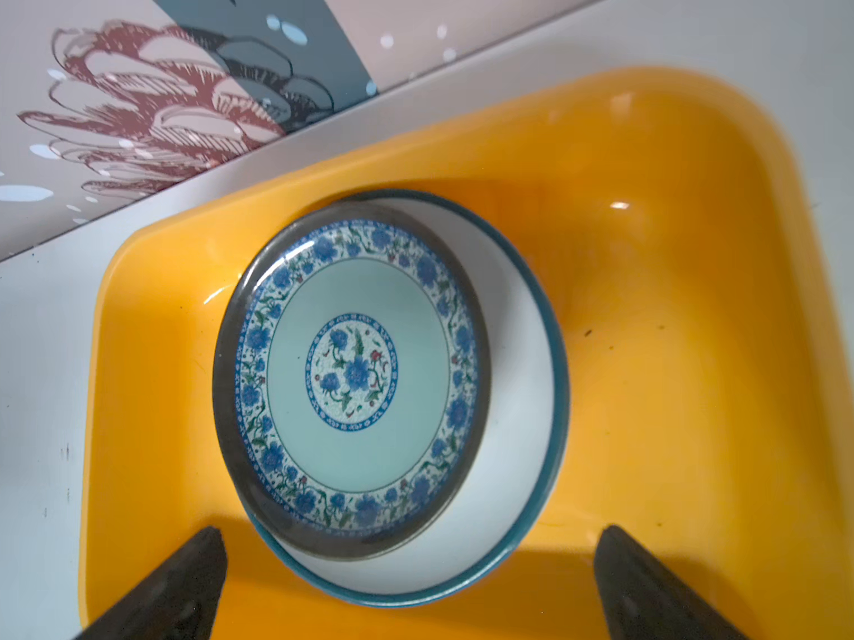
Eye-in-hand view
* **the blue-floral plate at (358,371) side relative to gripper (left/right):** left
* **jaw tips to the blue-floral plate at (358,371) forward along the gripper's axis:** 9.9 cm
